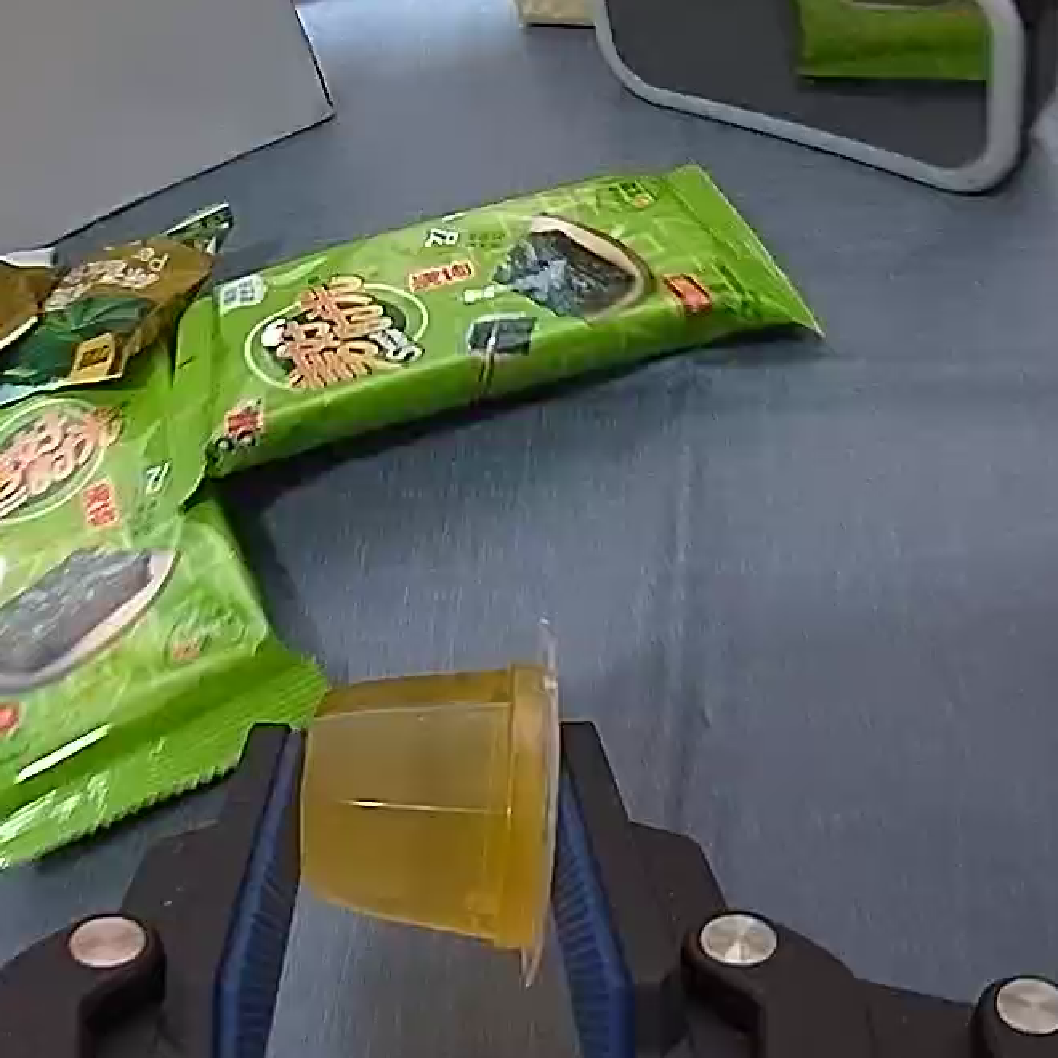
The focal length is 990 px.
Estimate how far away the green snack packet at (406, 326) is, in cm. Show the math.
Real span: about 14.5 cm
Edge pixels: (177, 381), (759, 242)
Span in the image = sqrt((759 - 177)^2 + (381 - 242)^2) = 598 px
Depth = focal length * real span / span in the image = 990 * 14.5 / 598 = 24.0 cm
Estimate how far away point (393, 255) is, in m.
0.246
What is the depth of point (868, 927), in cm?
13.2
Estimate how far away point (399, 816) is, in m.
0.118
